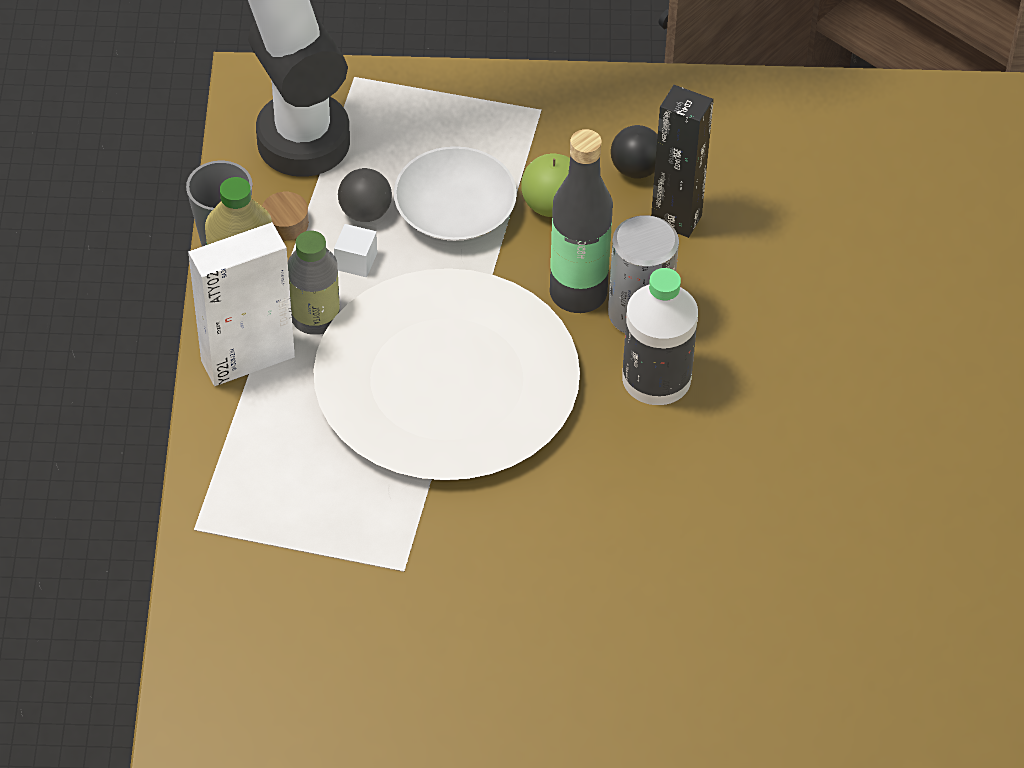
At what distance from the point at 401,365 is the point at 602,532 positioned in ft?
0.924

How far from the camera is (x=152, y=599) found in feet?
9.022

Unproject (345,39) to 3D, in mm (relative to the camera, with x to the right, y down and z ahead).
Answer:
(-256, -530, 4434)

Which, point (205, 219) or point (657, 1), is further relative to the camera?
point (657, 1)

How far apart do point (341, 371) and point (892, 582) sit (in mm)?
589

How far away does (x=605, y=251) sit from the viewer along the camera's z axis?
290.8 centimetres

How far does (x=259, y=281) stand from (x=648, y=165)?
1.557ft

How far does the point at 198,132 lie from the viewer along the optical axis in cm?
431.4

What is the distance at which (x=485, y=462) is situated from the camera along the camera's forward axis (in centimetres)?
283.4

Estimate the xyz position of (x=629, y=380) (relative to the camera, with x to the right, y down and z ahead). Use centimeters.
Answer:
(11.8, -0.4, 289.0)

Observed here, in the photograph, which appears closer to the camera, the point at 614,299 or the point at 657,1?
the point at 614,299

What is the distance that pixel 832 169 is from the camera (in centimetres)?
309.2

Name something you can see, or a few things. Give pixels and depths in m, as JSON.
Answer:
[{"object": "bowl", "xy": [455, 193], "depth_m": 3.057}, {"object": "bottle", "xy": [581, 230], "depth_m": 2.863}]

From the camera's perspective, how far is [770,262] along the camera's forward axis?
301.2 cm

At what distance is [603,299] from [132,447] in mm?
1178

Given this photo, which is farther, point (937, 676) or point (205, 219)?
point (205, 219)

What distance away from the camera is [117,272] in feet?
13.611

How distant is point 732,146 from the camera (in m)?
3.110
